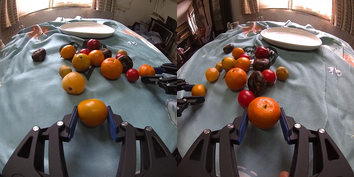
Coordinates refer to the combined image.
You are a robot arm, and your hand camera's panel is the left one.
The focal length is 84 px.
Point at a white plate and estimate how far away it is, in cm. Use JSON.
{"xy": [86, 30], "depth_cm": 34.2}
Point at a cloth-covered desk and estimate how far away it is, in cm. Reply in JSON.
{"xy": [24, 95], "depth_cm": 12.4}
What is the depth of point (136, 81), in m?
0.179
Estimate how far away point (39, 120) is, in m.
0.105
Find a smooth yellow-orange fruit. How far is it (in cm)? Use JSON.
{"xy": [92, 112], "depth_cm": 9.6}
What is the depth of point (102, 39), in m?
0.282
